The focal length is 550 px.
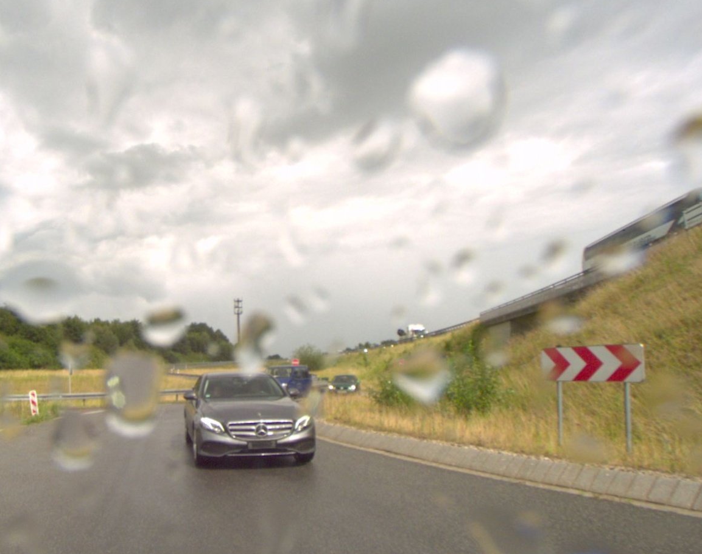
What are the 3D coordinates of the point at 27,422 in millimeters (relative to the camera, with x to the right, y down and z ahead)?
(-10406, 4514, 15421)

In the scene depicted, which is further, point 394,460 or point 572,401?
point 572,401

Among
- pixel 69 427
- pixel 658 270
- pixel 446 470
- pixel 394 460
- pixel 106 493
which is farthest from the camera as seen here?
pixel 658 270

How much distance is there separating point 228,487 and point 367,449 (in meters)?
3.63

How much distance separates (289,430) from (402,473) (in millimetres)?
1829

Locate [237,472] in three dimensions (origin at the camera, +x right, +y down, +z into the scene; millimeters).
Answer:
(-1721, 2914, 7946)

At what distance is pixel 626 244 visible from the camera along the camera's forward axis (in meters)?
41.3

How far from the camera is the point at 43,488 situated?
6.49m

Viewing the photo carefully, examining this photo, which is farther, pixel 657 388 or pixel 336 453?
pixel 657 388

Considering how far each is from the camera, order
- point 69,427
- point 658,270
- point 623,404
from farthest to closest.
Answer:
1. point 658,270
2. point 69,427
3. point 623,404

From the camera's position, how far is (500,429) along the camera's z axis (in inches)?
430

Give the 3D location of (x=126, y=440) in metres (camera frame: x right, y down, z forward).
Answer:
(-5.25, 3.76, 11.79)

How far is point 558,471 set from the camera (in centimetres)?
754

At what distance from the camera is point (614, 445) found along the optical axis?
10.4m

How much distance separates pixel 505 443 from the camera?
9.67m

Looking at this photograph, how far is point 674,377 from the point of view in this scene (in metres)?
12.1

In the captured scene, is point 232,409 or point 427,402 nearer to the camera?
point 232,409

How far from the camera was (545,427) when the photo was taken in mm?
11748

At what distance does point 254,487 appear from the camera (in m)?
7.23

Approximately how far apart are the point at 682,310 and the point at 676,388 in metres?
4.39

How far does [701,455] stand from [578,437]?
76.7 inches

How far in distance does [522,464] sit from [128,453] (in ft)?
21.7

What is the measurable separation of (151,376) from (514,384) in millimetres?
65451
